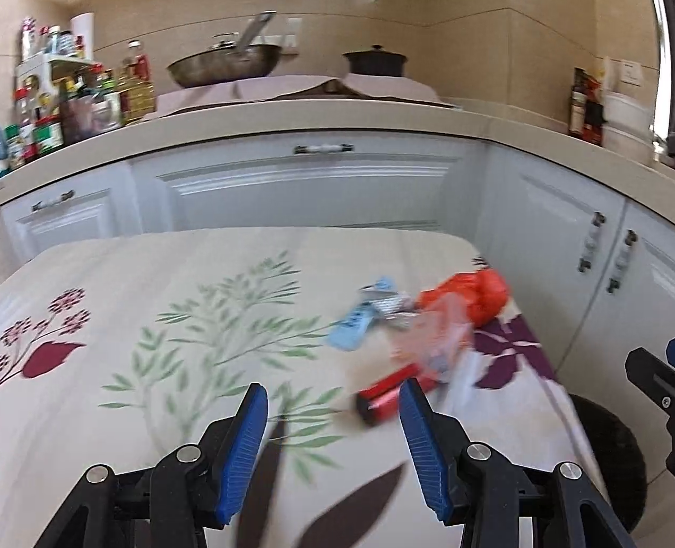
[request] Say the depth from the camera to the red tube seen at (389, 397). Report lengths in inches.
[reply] ~6.9 inches
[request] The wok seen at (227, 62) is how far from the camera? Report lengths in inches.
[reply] ~24.7 inches
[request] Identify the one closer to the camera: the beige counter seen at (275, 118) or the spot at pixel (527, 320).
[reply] The beige counter seen at (275, 118)
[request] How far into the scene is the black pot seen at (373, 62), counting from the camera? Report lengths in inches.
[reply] ~30.6 inches
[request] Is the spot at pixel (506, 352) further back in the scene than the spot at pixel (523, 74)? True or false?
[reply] False
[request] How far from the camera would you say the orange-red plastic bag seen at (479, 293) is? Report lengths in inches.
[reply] ~9.7 inches
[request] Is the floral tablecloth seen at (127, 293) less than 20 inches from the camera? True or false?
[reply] True
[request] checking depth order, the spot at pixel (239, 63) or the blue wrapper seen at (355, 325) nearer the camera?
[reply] The blue wrapper seen at (355, 325)
